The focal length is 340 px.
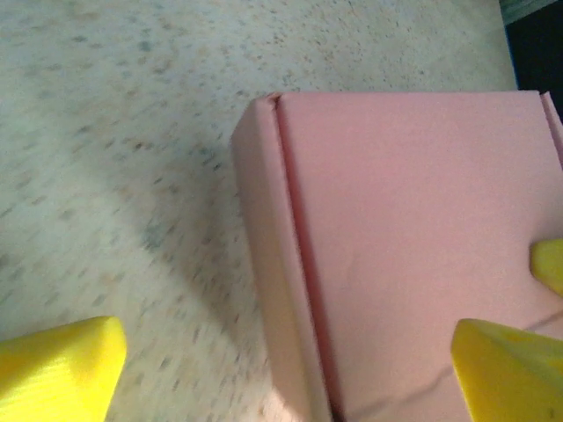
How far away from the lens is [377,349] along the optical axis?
0.350ft

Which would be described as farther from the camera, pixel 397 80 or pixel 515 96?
pixel 397 80

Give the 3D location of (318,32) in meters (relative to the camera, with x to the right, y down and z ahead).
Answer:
(0.022, -0.106, 0.204)

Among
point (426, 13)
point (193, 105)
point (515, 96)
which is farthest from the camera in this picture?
point (426, 13)

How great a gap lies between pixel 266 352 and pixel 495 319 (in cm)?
9.0

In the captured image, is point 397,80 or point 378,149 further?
point 397,80

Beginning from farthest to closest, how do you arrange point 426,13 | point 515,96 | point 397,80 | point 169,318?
point 426,13 > point 397,80 > point 515,96 > point 169,318

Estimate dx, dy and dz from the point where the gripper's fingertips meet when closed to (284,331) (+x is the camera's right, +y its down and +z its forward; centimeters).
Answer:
(0.0, 0.5, 1.8)

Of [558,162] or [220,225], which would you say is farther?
[558,162]

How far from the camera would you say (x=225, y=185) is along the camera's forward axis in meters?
0.140

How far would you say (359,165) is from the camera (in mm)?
115

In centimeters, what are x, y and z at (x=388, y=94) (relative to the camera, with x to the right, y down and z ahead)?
(4.0, -4.3, 12.7)

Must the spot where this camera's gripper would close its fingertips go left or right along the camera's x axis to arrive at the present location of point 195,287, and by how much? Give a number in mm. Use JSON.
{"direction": "left", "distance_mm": 32}

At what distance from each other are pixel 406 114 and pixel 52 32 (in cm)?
12.2

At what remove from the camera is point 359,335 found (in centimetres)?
10.5

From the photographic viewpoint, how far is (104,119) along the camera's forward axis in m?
0.112

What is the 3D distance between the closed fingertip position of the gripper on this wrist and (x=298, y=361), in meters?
0.015

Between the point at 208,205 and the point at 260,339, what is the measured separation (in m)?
0.058

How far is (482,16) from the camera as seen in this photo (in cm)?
50.3

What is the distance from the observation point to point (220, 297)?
0.129 m

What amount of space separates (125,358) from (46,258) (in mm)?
36

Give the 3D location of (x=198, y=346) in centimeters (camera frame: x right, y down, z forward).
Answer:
(-2.9, 4.8, 12.0)

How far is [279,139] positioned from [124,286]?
6.7 centimetres

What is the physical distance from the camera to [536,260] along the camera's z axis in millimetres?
146

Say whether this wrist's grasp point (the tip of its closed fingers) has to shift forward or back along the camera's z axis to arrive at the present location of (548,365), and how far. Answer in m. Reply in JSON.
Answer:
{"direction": "back", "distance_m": 0.026}

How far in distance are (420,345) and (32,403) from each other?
0.106 meters

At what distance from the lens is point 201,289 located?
12.4 cm
